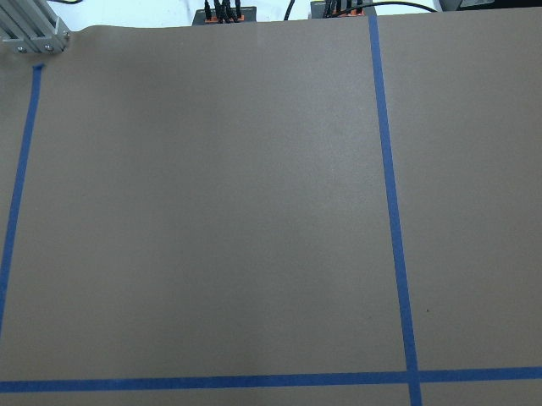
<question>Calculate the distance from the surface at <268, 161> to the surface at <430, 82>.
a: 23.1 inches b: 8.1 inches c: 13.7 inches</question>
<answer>b</answer>
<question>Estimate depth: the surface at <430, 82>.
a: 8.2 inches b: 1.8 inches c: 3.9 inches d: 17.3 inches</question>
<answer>d</answer>
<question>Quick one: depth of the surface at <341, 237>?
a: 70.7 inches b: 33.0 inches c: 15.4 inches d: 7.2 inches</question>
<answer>c</answer>
